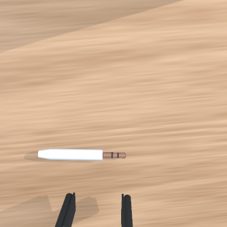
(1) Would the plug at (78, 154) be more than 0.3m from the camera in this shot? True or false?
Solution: False
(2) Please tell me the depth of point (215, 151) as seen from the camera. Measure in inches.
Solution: 5.8in
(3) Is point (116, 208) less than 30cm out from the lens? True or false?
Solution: True
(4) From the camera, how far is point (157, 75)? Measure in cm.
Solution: 13.9cm
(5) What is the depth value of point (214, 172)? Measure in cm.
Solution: 14.9cm
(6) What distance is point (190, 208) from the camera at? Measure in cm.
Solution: 15.3cm
